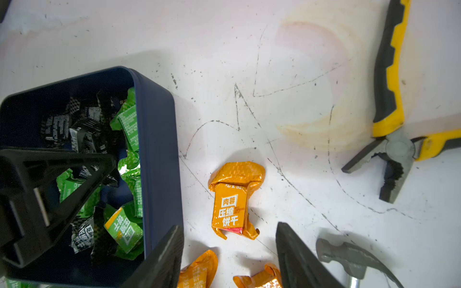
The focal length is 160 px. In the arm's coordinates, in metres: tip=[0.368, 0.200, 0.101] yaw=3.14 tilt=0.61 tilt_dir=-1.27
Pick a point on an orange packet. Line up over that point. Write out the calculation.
Orange packet: pixel (237, 179)
Going straight down, the gripper lands at: (242, 205)
Offset right in the image ≈ -0.005 m
Offset up in the image ≈ 0.023 m
Image right, in the arm's axes = (cos(yaw), sin(yaw)) = (cos(3.14), sin(3.14)) = (-1.000, 0.002)
Image up, in the arm's axes = (-sin(yaw), cos(yaw)) = (-0.002, -1.000)
Move = offset right · image right + offset up · image up = -0.005 · (-1.000, 0.002) + 0.023 · (-0.002, -1.000) = (0.005, -0.023) m
New position = tip + move = (0.368, 0.200) + (0.005, -0.023) = (0.373, 0.177) m
Length of the move = √(0.005² + (-0.023)²) = 0.024 m
Lined up already (within 0.02 m)? 0.024 ≥ 0.02, so no
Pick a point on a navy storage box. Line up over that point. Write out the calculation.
Navy storage box: pixel (61, 267)
Going straight down, the gripper lands at: (242, 205)
Offset right in the image ≈ -0.205 m
Offset up in the image ≈ -0.073 m
Image right, in the arm's axes = (cos(yaw), sin(yaw)) = (cos(3.14), sin(3.14)) = (-1.000, 0.002)
Image up, in the arm's axes = (-sin(yaw), cos(yaw)) = (-0.002, -1.000)
Move = offset right · image right + offset up · image up = -0.205 · (-1.000, 0.002) + (-0.073) · (-0.002, -1.000) = (0.205, 0.073) m
New position = tip + move = (0.368, 0.200) + (0.205, 0.073) = (0.573, 0.273) m
Length of the move = √(0.205² + 0.073²) = 0.218 m
Lined up already (within 0.02 m)? 0.218 ≥ 0.02, so no
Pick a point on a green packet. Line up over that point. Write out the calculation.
Green packet: pixel (125, 231)
Going straight down, the gripper lands at: (242, 205)
Offset right in the image ≈ -0.133 m
Offset up in the image ≈ -0.034 m
Image right, in the arm's axes = (cos(yaw), sin(yaw)) = (cos(3.14), sin(3.14)) = (-1.000, 0.002)
Image up, in the arm's axes = (-sin(yaw), cos(yaw)) = (-0.002, -1.000)
Move = offset right · image right + offset up · image up = -0.133 · (-1.000, 0.002) + (-0.034) · (-0.002, -1.000) = (0.133, 0.034) m
New position = tip + move = (0.368, 0.200) + (0.133, 0.034) = (0.501, 0.234) m
Length of the move = √(0.133² + 0.034²) = 0.137 m
Lined up already (within 0.02 m)? 0.137 ≥ 0.02, so no
